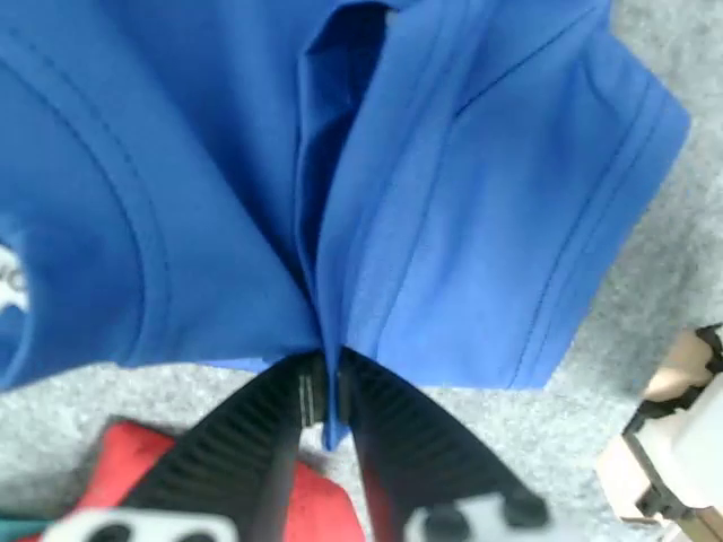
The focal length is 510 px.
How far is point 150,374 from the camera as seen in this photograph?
0.157m

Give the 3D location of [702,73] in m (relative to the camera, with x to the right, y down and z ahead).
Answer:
(0.103, -0.060, 0.153)

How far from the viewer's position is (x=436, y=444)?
94 millimetres

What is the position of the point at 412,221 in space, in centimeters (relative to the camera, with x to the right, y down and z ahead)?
(1.4, -1.3, 13.6)

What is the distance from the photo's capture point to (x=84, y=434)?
0.160m

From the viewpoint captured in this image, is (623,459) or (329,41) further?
(623,459)

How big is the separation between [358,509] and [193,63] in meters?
0.174

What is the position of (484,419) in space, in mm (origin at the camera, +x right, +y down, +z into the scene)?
(48, 57, 199)

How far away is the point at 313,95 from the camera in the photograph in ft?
0.395

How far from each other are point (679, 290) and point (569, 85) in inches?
3.87

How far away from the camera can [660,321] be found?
19.5cm

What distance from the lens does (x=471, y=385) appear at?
0.590 ft

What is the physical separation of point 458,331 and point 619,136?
7.5cm

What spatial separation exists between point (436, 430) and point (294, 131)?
7.7 cm

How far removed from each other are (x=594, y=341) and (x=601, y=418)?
0.040 m

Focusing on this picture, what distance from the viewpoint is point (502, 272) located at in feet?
0.540

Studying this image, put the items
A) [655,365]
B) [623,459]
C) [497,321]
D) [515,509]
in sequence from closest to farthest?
[515,509], [497,321], [655,365], [623,459]

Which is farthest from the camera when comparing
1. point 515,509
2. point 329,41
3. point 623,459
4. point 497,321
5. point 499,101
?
point 623,459

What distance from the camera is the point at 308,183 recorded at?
0.420 ft

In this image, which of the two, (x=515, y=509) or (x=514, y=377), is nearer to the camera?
(x=515, y=509)

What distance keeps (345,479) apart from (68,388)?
0.339ft

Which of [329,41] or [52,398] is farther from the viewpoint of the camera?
[52,398]

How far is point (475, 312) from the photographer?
16.6 cm
